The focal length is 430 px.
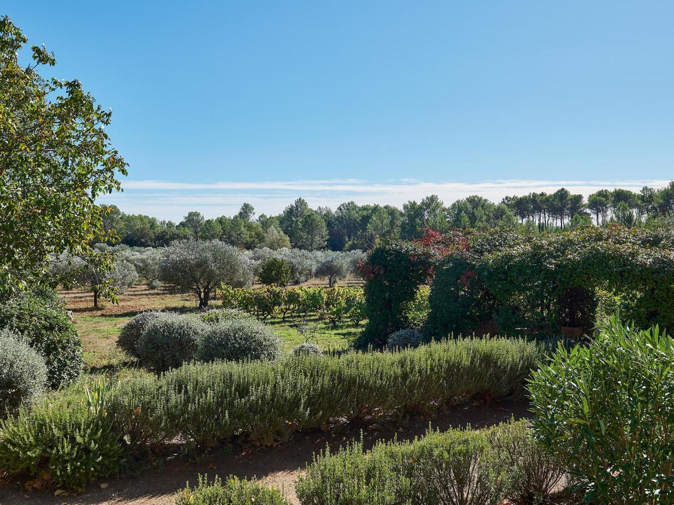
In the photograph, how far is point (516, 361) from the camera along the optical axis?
6.23 metres

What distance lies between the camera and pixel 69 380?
745 centimetres

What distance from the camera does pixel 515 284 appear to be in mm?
8810

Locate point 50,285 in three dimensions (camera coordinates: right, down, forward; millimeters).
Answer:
(-3753, 433, 5712)

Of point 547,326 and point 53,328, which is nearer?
point 53,328

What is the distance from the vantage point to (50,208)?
502 centimetres

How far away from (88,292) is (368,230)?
49.5m

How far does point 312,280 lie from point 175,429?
31452 mm

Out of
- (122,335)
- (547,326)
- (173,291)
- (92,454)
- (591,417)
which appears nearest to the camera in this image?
(591,417)

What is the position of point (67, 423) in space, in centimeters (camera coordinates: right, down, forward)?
(-269, 171, 434)

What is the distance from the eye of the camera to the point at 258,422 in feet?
15.8

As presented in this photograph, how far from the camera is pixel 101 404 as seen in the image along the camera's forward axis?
15.3 ft

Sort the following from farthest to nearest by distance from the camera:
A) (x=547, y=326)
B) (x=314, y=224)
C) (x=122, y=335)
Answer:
(x=314, y=224) → (x=122, y=335) → (x=547, y=326)

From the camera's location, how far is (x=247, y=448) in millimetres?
5067

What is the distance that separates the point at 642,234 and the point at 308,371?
311 inches

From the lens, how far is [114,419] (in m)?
4.61

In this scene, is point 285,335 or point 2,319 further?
point 285,335

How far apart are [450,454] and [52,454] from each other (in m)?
3.72

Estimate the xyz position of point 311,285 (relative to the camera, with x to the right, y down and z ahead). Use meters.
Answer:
(-1.81, 2.34, 30.34)

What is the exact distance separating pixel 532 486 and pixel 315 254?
132 ft

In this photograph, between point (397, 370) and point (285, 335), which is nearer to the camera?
point (397, 370)

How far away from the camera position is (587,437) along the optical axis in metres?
2.46

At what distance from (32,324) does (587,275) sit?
379 inches
